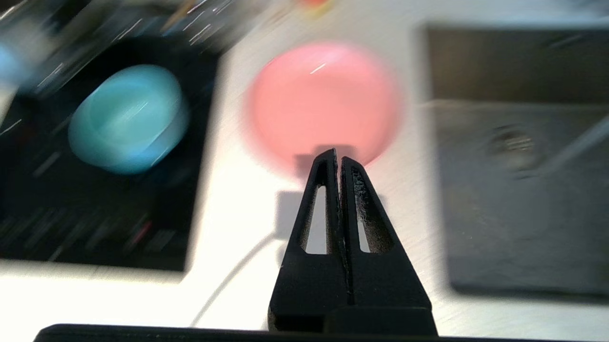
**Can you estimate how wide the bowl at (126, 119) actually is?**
Around 0.115m

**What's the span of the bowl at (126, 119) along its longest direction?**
Around 0.167m

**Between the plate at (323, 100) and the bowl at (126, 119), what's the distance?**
Around 0.254m

